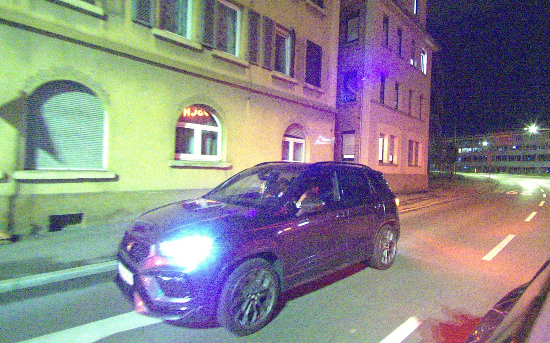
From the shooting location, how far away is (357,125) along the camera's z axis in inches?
589

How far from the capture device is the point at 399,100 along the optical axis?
17217 millimetres

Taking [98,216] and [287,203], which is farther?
[98,216]

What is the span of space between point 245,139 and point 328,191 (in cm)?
547

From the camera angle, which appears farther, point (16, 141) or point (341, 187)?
point (16, 141)

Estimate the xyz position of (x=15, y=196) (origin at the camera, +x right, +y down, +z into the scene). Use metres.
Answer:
(-4.73, 0.51, 5.27)

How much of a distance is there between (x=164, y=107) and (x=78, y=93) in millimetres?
1805

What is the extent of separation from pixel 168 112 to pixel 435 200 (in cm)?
1190

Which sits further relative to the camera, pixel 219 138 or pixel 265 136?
pixel 265 136

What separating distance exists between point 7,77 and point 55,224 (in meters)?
2.84

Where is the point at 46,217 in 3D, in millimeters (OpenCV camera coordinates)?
(-4394, 931, 5567)

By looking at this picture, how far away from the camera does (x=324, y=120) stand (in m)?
11.9

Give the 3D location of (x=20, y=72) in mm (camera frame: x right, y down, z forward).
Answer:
(-4673, -1717, 5297)

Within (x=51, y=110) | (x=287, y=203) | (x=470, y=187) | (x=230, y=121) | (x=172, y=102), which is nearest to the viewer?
(x=287, y=203)

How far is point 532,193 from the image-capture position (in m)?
18.3

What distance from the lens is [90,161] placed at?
20.7 feet

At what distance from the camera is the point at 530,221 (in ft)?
27.8

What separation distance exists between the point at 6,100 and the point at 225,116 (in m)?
4.79

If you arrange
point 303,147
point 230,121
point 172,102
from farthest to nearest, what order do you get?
point 303,147 > point 230,121 > point 172,102

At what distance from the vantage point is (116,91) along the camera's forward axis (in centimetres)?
642

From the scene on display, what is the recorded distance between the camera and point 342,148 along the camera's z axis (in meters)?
15.8

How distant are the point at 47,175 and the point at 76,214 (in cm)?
106

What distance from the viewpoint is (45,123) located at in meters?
5.74
